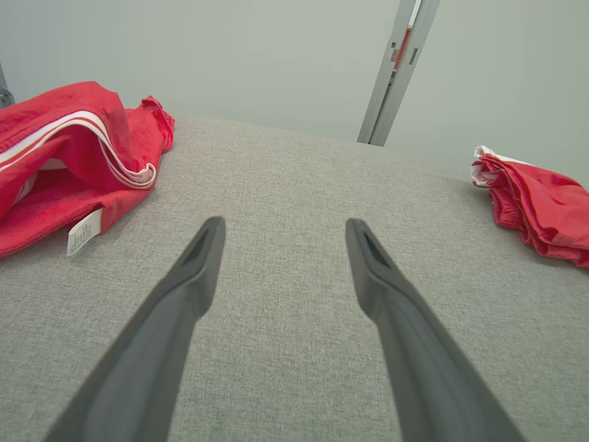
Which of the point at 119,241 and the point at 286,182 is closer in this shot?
the point at 119,241

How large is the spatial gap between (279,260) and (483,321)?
0.163 meters

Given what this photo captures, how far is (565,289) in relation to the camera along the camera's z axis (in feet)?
0.929

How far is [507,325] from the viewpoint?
24.0 cm

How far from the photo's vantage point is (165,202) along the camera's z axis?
0.272 meters

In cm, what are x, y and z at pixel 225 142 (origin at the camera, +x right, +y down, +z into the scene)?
(-9.3, -10.5, 39.4)

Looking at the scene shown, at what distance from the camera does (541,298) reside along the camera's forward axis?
268 millimetres

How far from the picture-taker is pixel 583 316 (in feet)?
0.862

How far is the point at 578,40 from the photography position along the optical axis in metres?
0.662

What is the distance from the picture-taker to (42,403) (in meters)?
0.150

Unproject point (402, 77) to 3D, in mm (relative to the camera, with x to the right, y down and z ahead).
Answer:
(258, -345, 723)

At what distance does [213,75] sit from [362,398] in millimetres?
751

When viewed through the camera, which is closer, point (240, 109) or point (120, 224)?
point (120, 224)

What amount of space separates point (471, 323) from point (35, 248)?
1.095ft

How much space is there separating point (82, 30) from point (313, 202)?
0.765m

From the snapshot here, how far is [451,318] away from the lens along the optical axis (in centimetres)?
23.5

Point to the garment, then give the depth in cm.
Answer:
[558, 215], 31.5 cm
